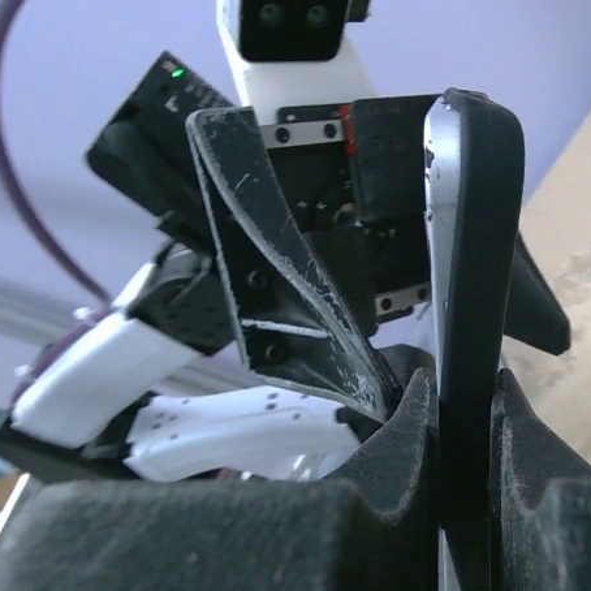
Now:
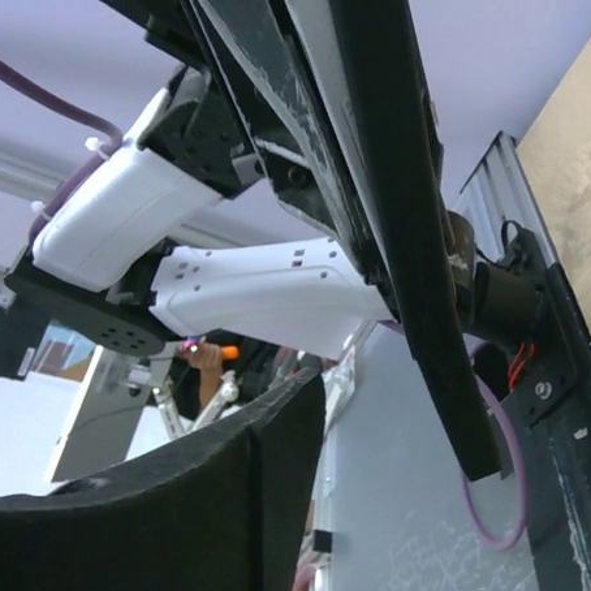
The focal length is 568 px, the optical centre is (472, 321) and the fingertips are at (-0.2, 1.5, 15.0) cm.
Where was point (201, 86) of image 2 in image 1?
[193, 265]
